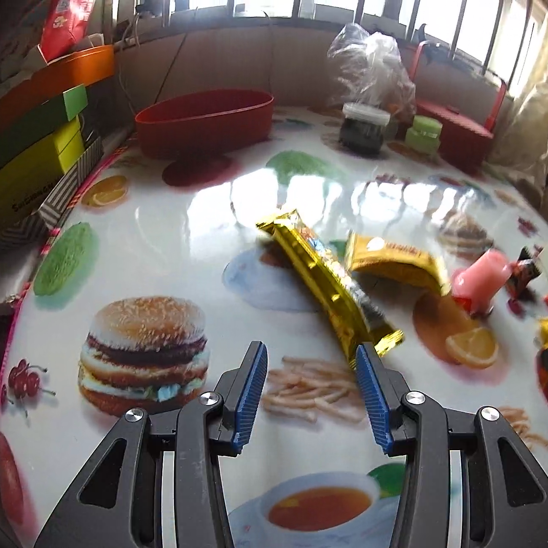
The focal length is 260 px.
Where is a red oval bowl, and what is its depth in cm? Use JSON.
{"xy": [206, 118], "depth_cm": 23.6}
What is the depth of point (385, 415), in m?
0.071
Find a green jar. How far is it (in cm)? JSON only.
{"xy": [423, 133], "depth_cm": 33.5}
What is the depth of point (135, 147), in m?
0.300
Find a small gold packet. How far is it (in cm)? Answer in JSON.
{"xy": [396, 261], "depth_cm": 17.0}
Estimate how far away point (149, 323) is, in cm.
14.0
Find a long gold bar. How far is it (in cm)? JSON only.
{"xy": [332, 283], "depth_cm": 15.0}
